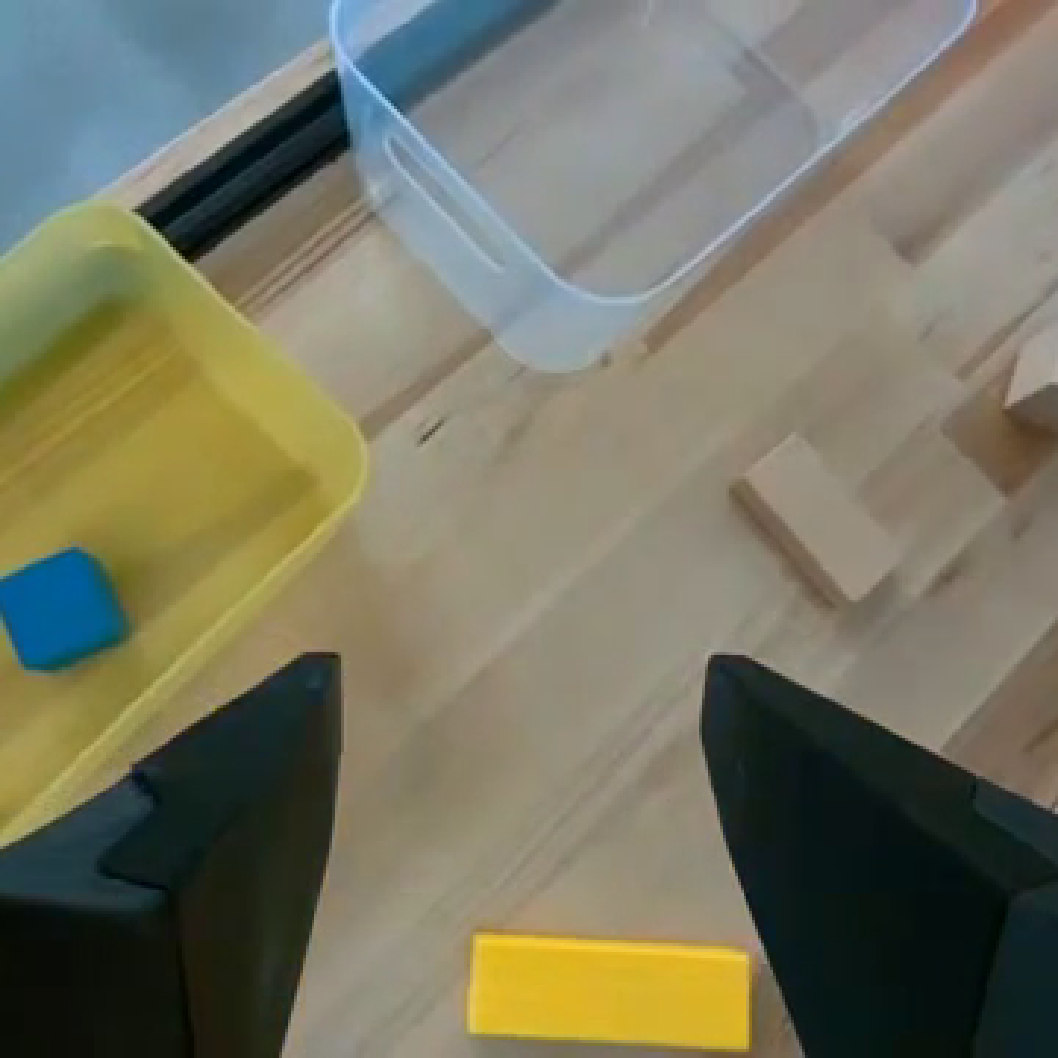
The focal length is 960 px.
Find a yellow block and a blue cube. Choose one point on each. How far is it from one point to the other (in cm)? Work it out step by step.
Yellow block: pixel (559, 988), depth ≈ 30.5 cm
Blue cube: pixel (57, 606), depth ≈ 29.3 cm
Difference across the image ≈ 20.0 cm
Depth difference = 30.5 - 29.3 = 1.2 cm
Total distance = sqrt(difference across the image^2 + depth difference^2) = sqrt(20.0^2 + 1.2^2) = 20.0 cm
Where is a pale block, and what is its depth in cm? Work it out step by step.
Location: (794, 498)
Edge pixels: (763, 458), (874, 583)
Size in pixels = sqrt((874 - 763)^2 + (583 - 458)^2) = 167 px
Actual size ≈ 6.0 cm
Depth = focal length * actual size / size in pixels = 960 * 6.0 / 167 = 34.5 cm
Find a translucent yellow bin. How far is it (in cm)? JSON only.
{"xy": [77, 412], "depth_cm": 33.6}
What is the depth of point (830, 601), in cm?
35.1
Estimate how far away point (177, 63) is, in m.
1.298
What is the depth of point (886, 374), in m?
0.375
